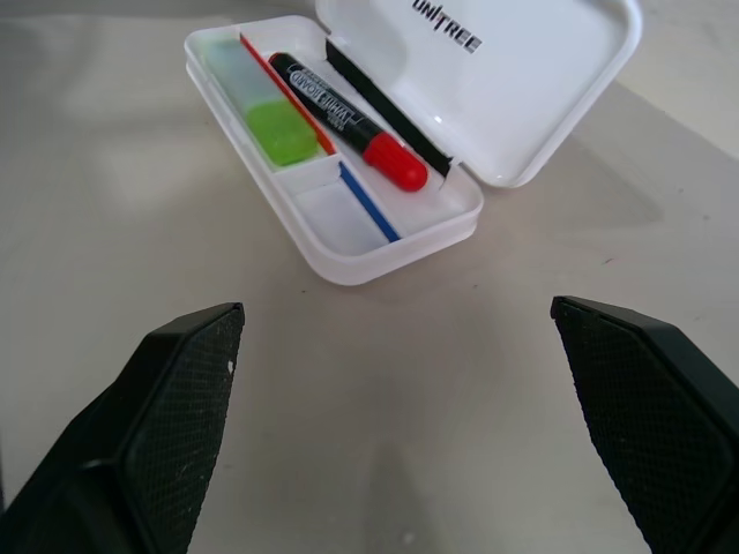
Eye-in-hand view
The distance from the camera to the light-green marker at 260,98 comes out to 22.8 centimeters.
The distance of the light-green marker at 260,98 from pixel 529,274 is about 15.6 centimeters.
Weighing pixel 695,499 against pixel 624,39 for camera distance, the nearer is pixel 695,499.
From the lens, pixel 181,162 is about 22.1 centimeters away.
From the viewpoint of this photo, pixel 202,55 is 25.4 centimeters away.
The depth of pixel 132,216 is 19.9 centimeters.
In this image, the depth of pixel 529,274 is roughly 19.9 centimeters.
